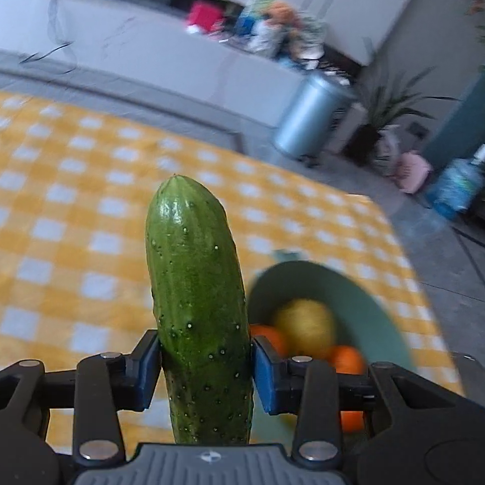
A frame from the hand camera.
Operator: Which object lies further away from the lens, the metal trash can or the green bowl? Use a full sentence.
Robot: Of the two, the metal trash can and the green bowl, the farther is the metal trash can.
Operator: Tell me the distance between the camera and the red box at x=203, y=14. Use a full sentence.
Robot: The distance from the camera to the red box at x=203, y=14 comes out to 1.521 m.
